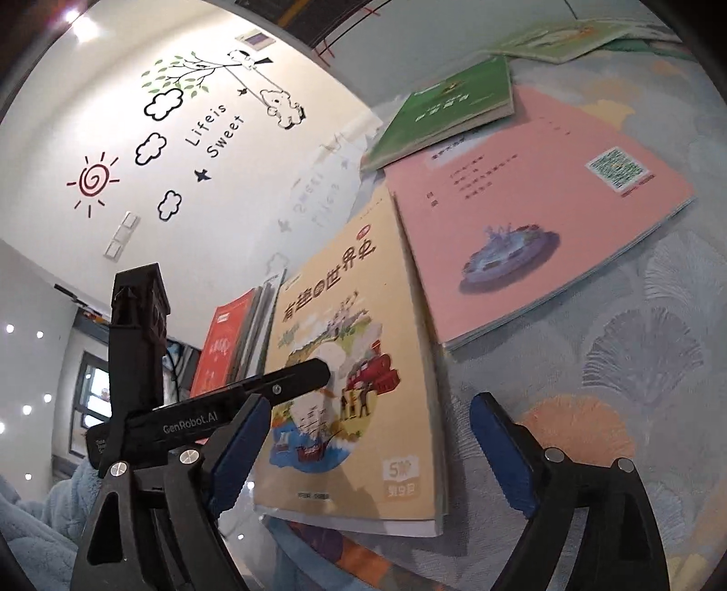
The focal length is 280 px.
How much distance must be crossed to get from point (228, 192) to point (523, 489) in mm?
1678

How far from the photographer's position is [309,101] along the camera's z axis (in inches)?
66.79

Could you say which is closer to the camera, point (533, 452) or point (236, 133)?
point (533, 452)

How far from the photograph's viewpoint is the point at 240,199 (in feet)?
4.482

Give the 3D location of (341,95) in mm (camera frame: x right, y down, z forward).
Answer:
(-231, -2014, 1913)

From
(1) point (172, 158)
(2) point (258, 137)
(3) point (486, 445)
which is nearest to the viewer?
(3) point (486, 445)

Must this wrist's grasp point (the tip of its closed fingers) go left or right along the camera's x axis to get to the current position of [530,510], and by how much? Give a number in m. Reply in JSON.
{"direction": "right", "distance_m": 0.046}

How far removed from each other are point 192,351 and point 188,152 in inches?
43.20

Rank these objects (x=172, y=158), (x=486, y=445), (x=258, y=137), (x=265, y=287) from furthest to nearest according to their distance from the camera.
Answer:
(x=258, y=137) → (x=172, y=158) → (x=265, y=287) → (x=486, y=445)

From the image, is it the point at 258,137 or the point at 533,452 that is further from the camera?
the point at 258,137

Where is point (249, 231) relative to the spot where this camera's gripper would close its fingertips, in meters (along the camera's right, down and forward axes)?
(-0.654, -0.526, 1.274)

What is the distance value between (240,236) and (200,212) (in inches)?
10.64

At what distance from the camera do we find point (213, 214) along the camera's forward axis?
1253 millimetres

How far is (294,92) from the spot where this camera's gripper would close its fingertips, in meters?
2.398

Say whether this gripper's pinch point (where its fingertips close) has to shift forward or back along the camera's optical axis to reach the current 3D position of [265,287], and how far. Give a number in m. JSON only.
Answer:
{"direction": "forward", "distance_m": 0.253}

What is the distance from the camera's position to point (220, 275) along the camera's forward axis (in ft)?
4.195

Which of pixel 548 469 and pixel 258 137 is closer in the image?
pixel 548 469

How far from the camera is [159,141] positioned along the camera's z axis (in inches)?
38.50

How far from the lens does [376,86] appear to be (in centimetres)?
40.2

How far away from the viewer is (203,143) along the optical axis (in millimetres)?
1176

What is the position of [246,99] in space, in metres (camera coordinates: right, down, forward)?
(-0.821, -1.507, 1.340)

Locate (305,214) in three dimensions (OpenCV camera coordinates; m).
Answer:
(-0.098, -0.167, 0.416)

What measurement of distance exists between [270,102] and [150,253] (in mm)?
1353

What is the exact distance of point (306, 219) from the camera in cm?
40.3

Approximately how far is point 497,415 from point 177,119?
1.908m

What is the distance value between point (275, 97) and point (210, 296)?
1.526m

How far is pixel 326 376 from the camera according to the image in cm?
19.6
